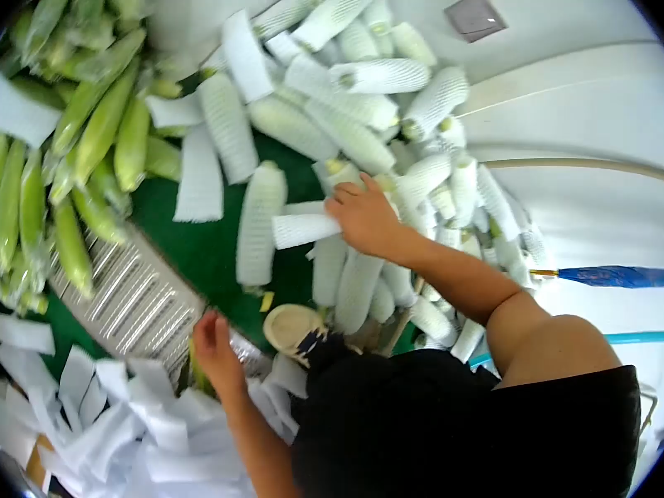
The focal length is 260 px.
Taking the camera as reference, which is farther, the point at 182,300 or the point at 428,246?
the point at 182,300

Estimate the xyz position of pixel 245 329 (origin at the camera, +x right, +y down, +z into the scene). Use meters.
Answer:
(-0.173, 0.162, 0.475)

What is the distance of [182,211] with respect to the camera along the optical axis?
340 mm

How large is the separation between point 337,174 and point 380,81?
0.634 ft

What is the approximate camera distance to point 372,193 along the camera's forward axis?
0.390 m

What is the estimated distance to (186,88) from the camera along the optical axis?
0.347m

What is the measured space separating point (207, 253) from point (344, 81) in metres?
0.392

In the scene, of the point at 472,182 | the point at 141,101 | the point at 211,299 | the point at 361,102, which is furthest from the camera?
the point at 472,182

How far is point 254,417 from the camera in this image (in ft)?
0.984

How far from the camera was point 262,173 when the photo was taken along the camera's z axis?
42.4 centimetres

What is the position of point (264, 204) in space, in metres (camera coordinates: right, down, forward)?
(-0.117, -0.077, 0.427)

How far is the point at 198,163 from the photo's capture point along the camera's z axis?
1.179 feet

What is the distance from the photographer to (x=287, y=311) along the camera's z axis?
0.475 m

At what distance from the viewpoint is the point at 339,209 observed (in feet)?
1.307

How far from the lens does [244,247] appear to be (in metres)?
0.429

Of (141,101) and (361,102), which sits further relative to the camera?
(361,102)

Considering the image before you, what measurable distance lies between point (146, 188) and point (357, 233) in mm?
413

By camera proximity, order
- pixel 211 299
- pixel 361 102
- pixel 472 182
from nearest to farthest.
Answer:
pixel 361 102 < pixel 211 299 < pixel 472 182

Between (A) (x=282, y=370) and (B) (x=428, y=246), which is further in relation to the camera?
(A) (x=282, y=370)

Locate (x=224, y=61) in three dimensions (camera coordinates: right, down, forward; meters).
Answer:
(-0.201, -0.352, 0.352)

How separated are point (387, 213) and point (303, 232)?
0.439ft

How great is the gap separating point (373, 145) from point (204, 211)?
32.1cm

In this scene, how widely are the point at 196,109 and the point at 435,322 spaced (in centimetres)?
74.3
